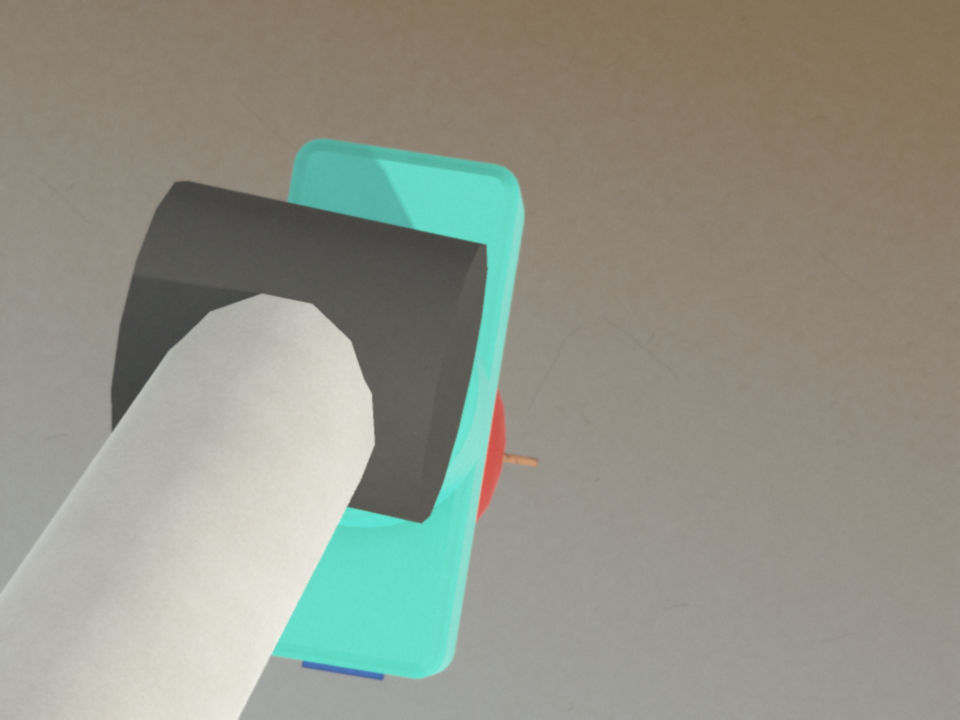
camera to the surface at (x=259, y=709) distance pls
Report lengths in inches.
I'd estimate 42.3 inches.
camera to the surface at (x=202, y=315) distance pls
Report lengths in inches.
I'd estimate 18.7 inches.
camera to the surface at (x=506, y=215) distance pls
Report lengths in inches.
I'd estimate 25.0 inches.
camera to the surface at (x=473, y=95) distance pls
Report lengths in inches.
I'd estimate 49.7 inches.
camera to the surface at (x=578, y=689) distance pls
Report lengths in inches.
I'd estimate 42.7 inches.
camera to the surface at (x=316, y=59) distance pls
Report lengths in inches.
I'd estimate 50.0 inches.
In three-dimensional space, how far apart are the surface at (x=473, y=95) and the surface at (x=316, y=59)? Report lengths in inches.
approx 3.1 inches
